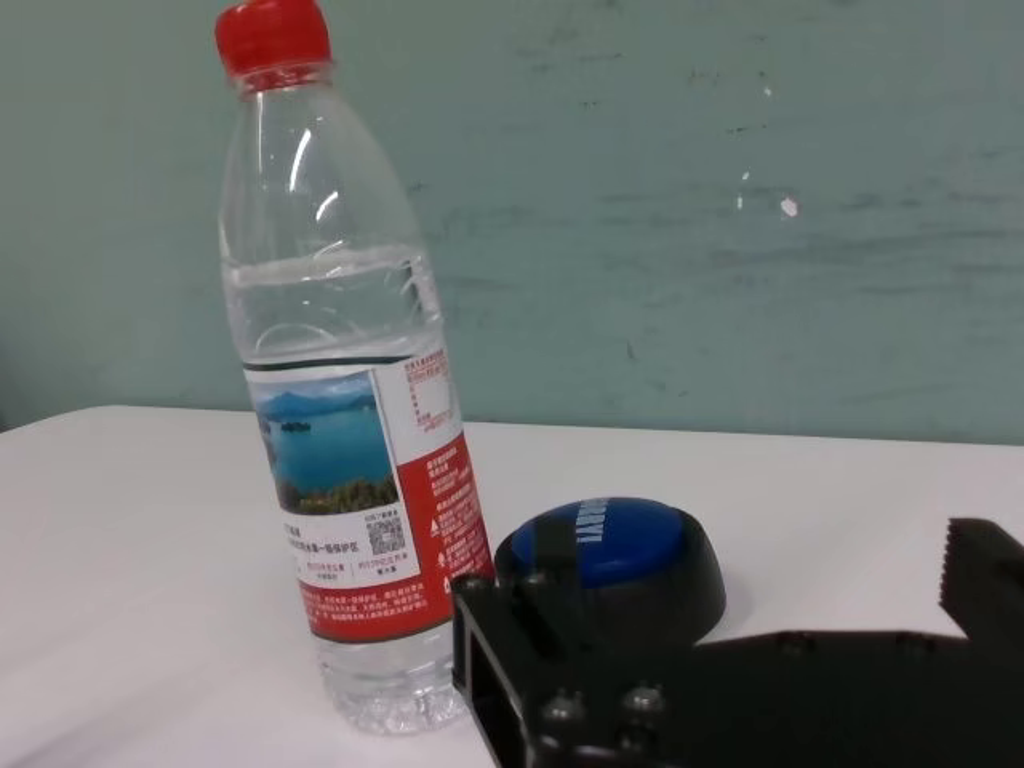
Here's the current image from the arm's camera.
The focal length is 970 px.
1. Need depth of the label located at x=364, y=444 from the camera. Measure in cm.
roughly 28.1 centimeters
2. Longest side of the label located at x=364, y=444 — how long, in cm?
roughly 8.5 centimeters
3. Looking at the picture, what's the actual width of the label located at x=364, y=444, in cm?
roughly 5.9 centimeters
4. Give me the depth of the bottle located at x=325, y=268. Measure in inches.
roughly 10.8 inches
